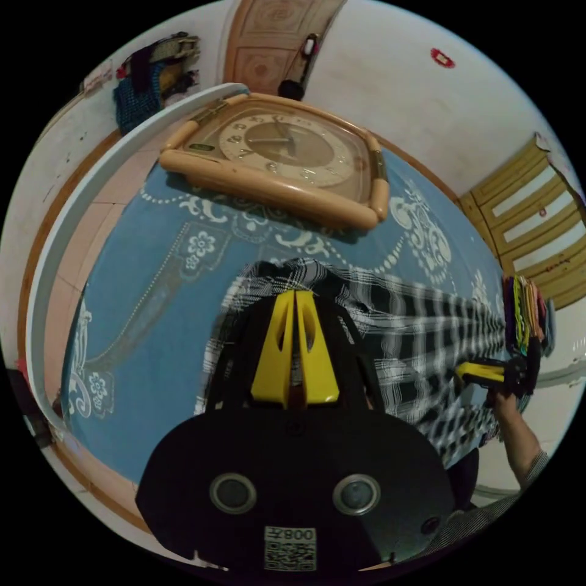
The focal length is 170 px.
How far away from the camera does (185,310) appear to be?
8.16 inches

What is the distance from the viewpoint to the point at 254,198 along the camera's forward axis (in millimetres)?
249

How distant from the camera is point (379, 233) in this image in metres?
0.332

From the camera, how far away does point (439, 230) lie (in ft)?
1.374

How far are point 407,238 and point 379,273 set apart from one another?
160 mm

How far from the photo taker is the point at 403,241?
13.75 inches

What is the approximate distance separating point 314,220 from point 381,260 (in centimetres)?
15.5

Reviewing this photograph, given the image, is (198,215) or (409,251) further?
(409,251)

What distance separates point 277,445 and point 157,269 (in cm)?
27.1

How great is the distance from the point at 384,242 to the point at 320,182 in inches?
7.15

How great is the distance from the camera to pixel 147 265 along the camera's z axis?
201mm

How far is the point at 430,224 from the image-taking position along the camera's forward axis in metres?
0.410

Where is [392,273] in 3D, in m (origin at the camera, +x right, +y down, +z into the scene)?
(0.200, -0.050, 0.318)

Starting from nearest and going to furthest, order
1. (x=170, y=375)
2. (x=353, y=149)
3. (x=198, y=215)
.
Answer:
(x=170, y=375), (x=198, y=215), (x=353, y=149)

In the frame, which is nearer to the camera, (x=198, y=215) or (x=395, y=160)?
(x=198, y=215)

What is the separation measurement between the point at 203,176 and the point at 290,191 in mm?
136

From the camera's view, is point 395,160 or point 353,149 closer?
point 353,149

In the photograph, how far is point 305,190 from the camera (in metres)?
0.216

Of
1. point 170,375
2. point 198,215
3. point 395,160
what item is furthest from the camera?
point 395,160

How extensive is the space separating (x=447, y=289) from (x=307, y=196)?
45.2cm

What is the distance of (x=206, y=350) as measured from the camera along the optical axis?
0.204m

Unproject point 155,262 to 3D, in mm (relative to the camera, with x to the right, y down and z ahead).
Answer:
(-210, -54, 206)

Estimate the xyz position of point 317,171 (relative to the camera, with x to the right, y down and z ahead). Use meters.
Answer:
(0.044, -0.247, 0.280)
